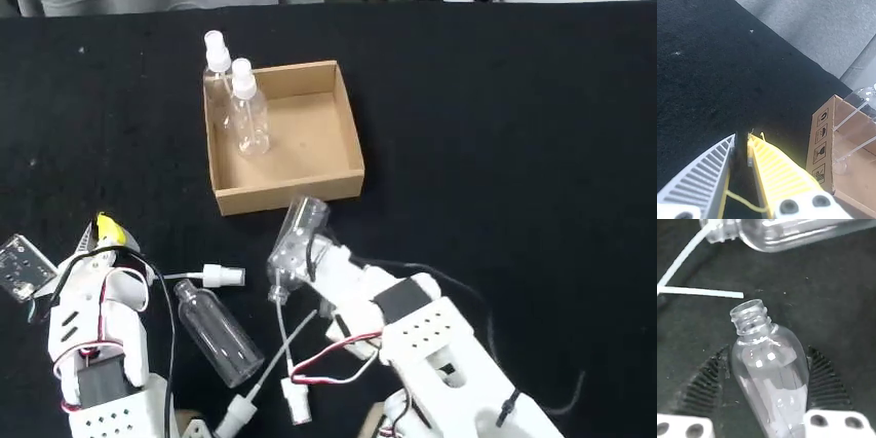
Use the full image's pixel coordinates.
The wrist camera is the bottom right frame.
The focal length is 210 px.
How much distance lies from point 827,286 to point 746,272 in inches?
2.08

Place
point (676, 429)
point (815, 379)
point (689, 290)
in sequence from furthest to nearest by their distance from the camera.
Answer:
point (689, 290) → point (815, 379) → point (676, 429)

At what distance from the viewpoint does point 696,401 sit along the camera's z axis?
9.1cm

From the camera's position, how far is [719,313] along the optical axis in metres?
0.135

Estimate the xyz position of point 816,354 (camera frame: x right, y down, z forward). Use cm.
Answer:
(2.9, 1.5, 12.0)

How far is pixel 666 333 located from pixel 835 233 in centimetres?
12.3

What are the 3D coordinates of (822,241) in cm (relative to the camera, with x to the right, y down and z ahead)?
(3.4, -5.3, 12.7)

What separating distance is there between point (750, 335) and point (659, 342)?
2.54 inches

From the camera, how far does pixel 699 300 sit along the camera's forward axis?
5.18 inches

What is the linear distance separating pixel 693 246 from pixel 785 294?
0.061m

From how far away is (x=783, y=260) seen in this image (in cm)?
12.8

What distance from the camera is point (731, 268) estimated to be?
0.419ft

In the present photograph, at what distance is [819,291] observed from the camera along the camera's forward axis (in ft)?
0.444

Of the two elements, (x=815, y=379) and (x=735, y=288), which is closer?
(x=815, y=379)

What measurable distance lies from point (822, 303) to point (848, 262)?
1.17 inches

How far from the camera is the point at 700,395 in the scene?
0.094 m

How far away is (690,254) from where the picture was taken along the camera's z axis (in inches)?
4.88

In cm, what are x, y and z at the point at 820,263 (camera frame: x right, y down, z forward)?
(3.4, -4.1, 13.0)

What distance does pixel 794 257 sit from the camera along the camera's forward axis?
128mm

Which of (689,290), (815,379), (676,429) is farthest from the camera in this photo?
(689,290)

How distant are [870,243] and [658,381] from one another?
6.58 inches

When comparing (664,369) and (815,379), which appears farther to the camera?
(664,369)

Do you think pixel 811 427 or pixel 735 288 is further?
pixel 735 288
